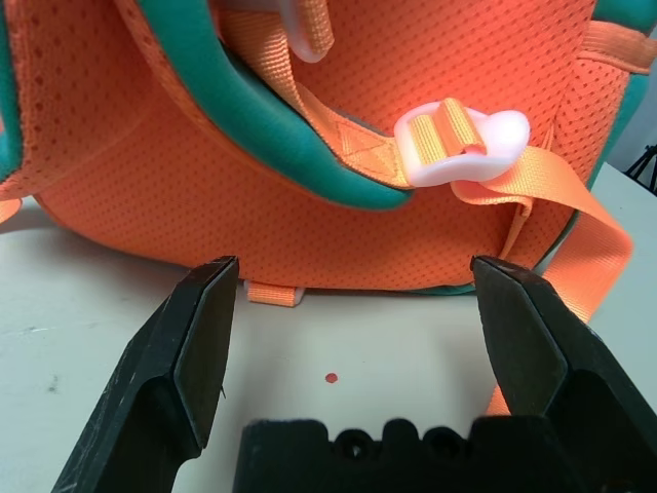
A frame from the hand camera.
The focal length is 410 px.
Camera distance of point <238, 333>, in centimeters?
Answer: 17.6 cm
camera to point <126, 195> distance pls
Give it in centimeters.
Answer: 16.2 cm
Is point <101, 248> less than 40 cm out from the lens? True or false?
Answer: True
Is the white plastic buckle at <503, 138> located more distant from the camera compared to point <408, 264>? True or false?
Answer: False
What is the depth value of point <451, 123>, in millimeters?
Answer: 131 mm
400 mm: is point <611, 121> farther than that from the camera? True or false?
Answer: False
